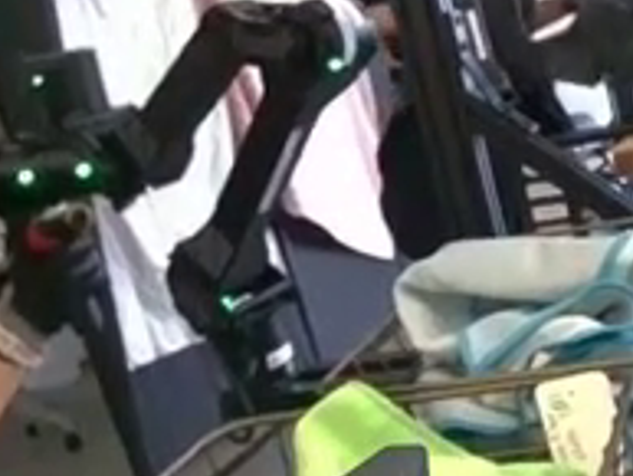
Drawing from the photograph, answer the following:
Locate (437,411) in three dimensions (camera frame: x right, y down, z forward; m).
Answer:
(0.061, 0.087, 0.531)

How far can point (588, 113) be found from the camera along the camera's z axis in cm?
203.1

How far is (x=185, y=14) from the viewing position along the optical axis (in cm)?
359.0

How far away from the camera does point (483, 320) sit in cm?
59.0

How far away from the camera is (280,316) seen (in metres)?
0.984

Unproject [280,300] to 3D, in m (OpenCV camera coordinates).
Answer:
(-0.028, 0.057, 0.987)

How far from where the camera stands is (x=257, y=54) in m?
0.899

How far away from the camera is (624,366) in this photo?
472mm

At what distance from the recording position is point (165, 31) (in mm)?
3524

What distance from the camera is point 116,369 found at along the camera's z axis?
2764 millimetres

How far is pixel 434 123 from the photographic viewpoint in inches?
31.94
